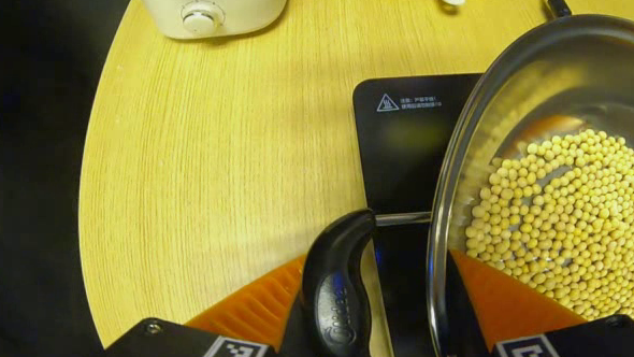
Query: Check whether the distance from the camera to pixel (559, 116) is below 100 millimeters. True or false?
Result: false
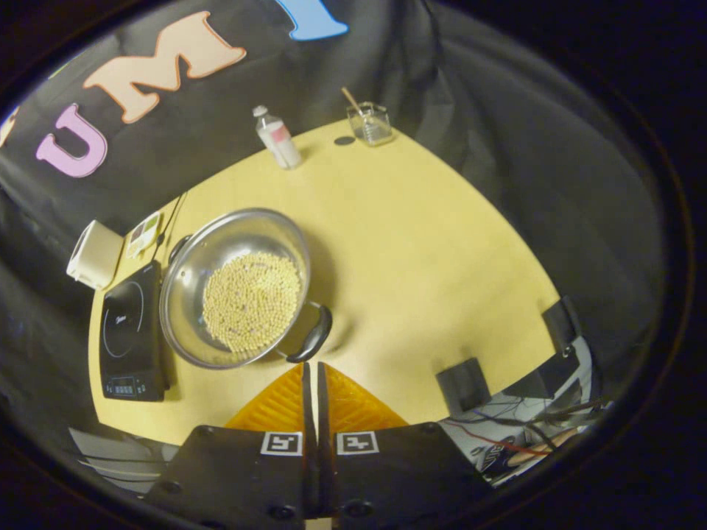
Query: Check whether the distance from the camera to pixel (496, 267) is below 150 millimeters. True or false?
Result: false
